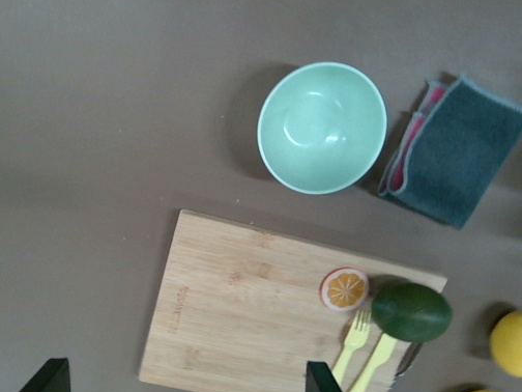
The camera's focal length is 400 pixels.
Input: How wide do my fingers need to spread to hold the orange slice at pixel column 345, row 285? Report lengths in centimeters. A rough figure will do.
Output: 6 cm
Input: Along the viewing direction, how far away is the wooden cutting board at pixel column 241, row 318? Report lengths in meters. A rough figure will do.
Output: 0.48 m
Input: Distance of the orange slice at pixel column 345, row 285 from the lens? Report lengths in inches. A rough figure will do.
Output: 18 in
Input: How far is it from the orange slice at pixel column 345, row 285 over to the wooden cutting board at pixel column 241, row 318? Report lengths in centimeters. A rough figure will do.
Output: 13 cm
